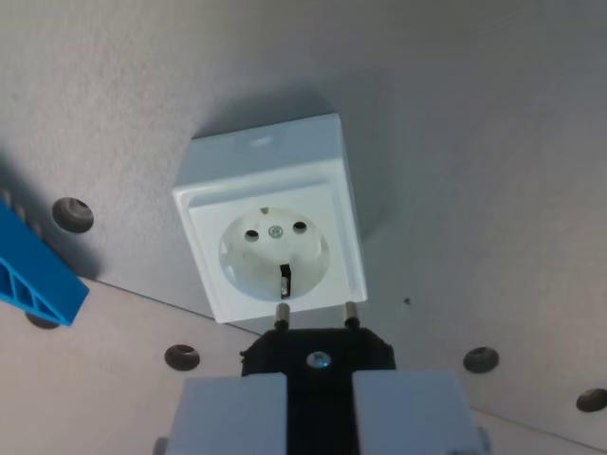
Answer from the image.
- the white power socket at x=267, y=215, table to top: 0.052 metres
